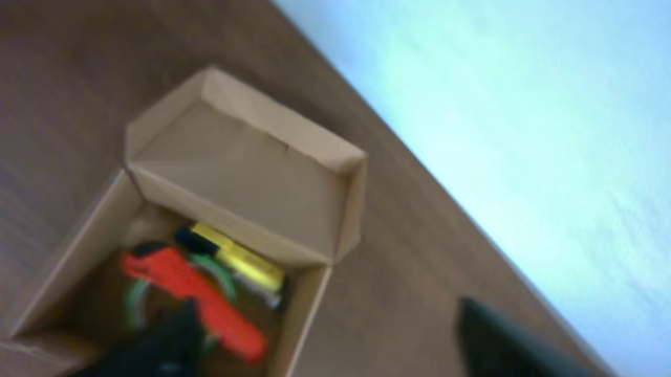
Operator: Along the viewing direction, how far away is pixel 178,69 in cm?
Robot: Pixel 178,69 appears at a camera distance of 42.0cm.
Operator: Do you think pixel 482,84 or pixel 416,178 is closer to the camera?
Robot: Of pixel 482,84 and pixel 416,178, the shallower in depth is pixel 482,84.
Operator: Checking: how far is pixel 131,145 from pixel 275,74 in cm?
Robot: Pixel 275,74 lies at a distance from pixel 131,145 of about 24.2cm.
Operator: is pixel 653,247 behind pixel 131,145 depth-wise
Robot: yep
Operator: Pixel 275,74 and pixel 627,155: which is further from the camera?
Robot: Of the pair pixel 275,74 and pixel 627,155, the one farther out is pixel 275,74.
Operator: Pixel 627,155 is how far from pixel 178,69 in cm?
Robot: Pixel 627,155 lies at a distance from pixel 178,69 of about 50.2cm.
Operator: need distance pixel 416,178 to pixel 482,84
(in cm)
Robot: Pixel 416,178 and pixel 482,84 are 17.0cm apart.
